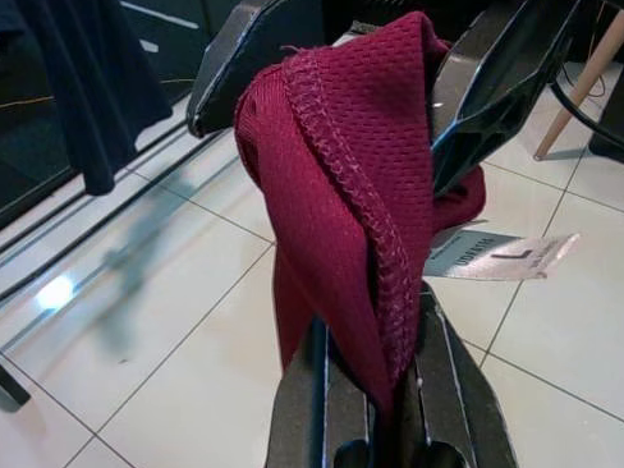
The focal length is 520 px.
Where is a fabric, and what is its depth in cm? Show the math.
Pixel: (330, 123)
Edge pixels: (337, 48), (403, 372)
Apparent size = sqrt((403 - 337)^2 + (372 - 48)^2) = 331 px
True size: about 5.2 cm
Distance from the camera = focal length * true size / apparent size = 520 * 5.2 / 331 = 8.2 cm
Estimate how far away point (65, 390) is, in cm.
100.4
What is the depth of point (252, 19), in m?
0.13
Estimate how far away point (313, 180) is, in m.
0.08
